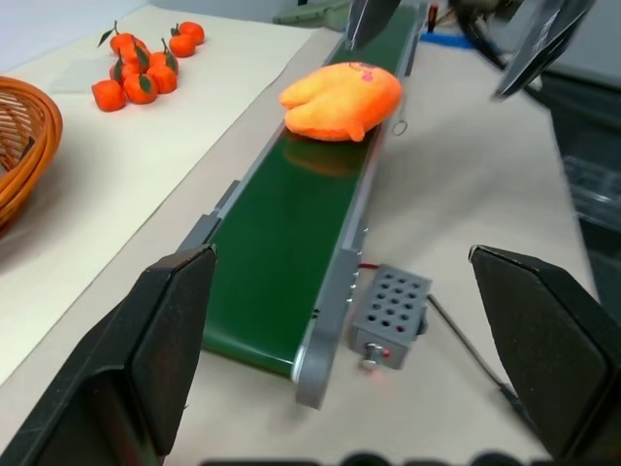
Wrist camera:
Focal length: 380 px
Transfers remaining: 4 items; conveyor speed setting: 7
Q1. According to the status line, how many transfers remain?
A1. 4 items

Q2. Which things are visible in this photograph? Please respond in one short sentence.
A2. The photograph shows a conveyor belt, an orange plush toy, several small orange fruits with leaves, part of a woven basket, a small grey box and black gripper fingers.

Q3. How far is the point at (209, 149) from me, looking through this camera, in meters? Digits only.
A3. 0.410

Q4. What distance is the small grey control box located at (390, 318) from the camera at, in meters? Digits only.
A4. 0.237

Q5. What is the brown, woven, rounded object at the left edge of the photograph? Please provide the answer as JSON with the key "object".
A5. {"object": "basket"}

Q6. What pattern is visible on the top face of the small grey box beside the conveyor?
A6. A grid of round holes

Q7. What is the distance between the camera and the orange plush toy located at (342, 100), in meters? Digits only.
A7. 0.290

